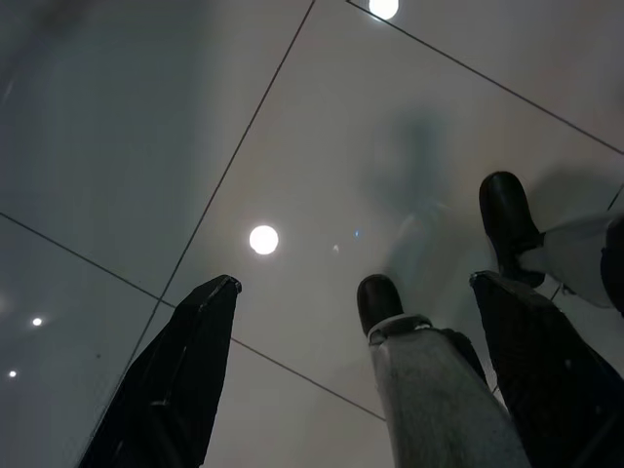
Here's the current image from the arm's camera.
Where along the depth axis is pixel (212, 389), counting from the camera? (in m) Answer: Around 0.086 metres.
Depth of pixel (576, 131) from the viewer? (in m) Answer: Around 0.647 metres.
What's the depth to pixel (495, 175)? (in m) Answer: Around 0.651 metres.
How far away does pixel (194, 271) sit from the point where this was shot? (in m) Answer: Around 0.699 metres.
